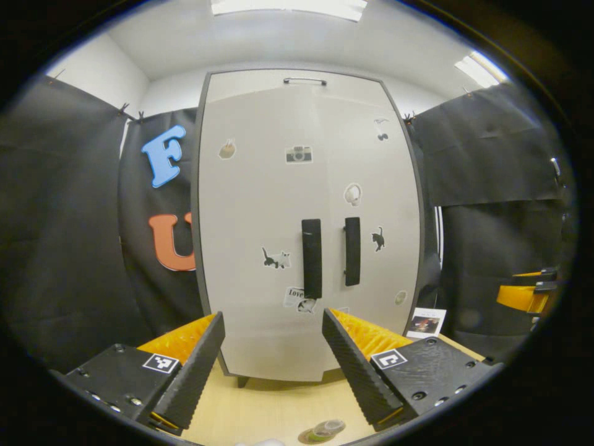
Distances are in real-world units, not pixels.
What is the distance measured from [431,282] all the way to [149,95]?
7.487 ft

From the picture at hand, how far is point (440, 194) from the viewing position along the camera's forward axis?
0.82 m

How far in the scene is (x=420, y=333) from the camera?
0.49 metres

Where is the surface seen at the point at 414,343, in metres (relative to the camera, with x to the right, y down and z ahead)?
(0.065, 0.070, 0.072)

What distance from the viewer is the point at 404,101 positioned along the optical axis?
95.5 cm

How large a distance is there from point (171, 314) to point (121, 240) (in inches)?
21.61

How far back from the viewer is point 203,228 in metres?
0.31

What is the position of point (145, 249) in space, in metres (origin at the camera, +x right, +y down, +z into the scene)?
(-0.775, 0.154, 0.791)

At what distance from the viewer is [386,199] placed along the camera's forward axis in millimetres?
355

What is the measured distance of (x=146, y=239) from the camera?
798 mm

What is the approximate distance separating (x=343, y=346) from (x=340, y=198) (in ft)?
0.91

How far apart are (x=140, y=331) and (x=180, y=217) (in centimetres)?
76.0

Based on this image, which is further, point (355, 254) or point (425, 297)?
point (425, 297)

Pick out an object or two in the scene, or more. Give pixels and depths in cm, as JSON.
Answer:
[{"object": "grey cabinet", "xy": [305, 204], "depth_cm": 32.6}]

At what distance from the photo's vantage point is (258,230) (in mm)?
317

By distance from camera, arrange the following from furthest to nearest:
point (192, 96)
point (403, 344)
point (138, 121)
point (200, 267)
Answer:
1. point (192, 96)
2. point (138, 121)
3. point (200, 267)
4. point (403, 344)

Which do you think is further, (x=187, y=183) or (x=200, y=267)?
(x=187, y=183)

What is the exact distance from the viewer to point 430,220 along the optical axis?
2.873ft
